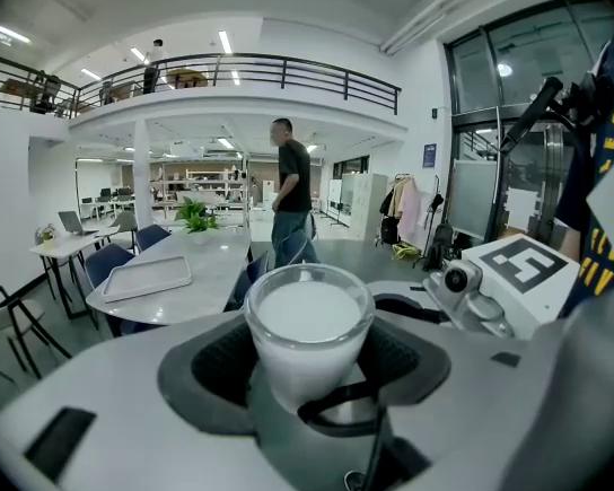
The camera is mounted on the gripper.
The spot at pixel (x=173, y=270) vs the spot at pixel (x=304, y=112), which is nearer the lens?
Answer: the spot at pixel (x=173, y=270)
What's the as-the-crow-flies distance from the spot at pixel (x=437, y=308) to the spot at pixel (x=173, y=270)?
Answer: 3 ft
Distance of the spot at pixel (x=304, y=112) relative to the spot at pixel (x=409, y=185)?
Answer: 8 ft
How far does the camera sit from the spot at pixel (x=166, y=239)?
Answer: 3 ft
How far does the spot at pixel (x=173, y=107) lie from the point of view of this shot?
Answer: 6 ft
